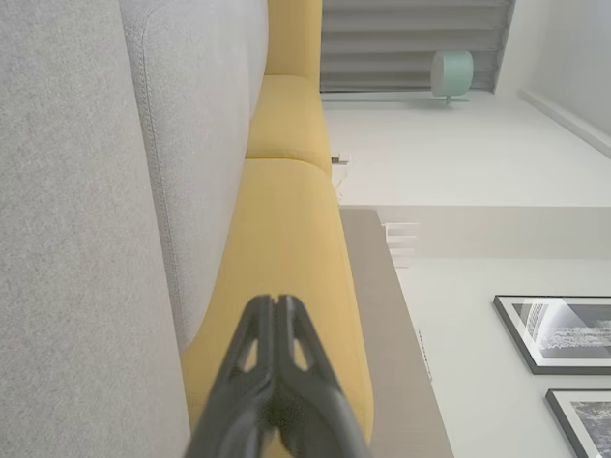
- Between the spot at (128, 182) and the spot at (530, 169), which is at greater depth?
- The spot at (530, 169)
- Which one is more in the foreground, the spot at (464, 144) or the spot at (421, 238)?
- The spot at (421, 238)
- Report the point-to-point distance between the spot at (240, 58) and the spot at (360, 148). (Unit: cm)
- Approx. 157 centimetres
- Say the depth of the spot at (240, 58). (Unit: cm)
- Approx. 127 centimetres
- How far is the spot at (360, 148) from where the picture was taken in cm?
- Approx. 277 centimetres
